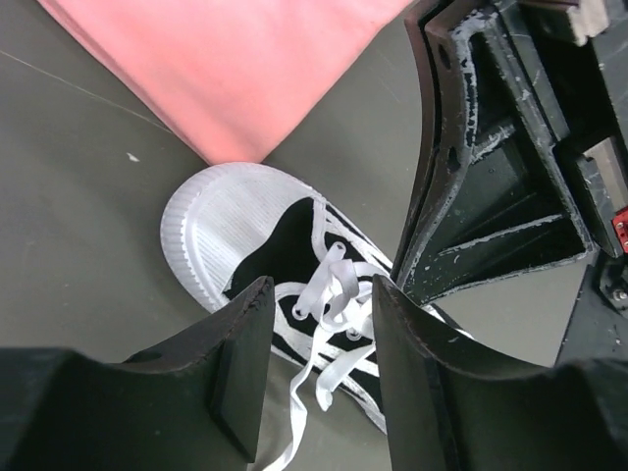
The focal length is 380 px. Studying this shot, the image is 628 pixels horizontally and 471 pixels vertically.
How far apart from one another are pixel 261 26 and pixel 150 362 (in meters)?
0.230

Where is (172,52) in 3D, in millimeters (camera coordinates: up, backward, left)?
(103, -213, 83)

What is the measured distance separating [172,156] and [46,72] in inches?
2.85

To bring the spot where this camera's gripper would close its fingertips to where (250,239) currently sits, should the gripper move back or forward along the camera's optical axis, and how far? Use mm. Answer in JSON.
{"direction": "forward", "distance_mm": 51}

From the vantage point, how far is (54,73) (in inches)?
7.77

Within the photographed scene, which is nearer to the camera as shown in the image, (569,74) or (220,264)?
(569,74)

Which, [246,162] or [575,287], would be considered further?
[575,287]

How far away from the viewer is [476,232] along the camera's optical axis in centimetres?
15.0

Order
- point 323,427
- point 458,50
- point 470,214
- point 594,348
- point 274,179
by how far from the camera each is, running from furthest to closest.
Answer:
point 594,348, point 323,427, point 274,179, point 470,214, point 458,50

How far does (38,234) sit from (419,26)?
0.637 feet

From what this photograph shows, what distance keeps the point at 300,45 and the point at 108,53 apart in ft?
0.378

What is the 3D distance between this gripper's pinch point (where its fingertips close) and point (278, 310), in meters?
0.052

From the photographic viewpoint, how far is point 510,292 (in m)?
0.360

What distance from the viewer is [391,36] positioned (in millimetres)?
319

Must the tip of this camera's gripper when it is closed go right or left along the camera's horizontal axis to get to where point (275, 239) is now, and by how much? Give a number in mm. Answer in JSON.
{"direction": "left", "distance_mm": 25}

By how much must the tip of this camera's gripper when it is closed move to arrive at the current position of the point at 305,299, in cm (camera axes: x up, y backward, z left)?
(-1.3, -4.6, 0.8)

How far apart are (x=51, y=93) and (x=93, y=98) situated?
0.062 ft

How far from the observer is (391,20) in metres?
0.293

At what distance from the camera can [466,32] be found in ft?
0.318

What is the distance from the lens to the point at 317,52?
257 millimetres

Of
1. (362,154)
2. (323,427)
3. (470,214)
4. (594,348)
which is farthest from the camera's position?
(594,348)

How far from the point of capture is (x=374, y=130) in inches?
11.79

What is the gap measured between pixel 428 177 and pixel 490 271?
4.9 cm

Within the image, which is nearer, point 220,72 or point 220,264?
point 220,264

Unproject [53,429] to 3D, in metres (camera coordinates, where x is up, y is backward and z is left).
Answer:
(-0.017, -0.033, 0.023)

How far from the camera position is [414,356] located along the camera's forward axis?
78 millimetres

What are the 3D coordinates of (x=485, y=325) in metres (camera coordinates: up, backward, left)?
(-0.079, -0.338, -0.147)
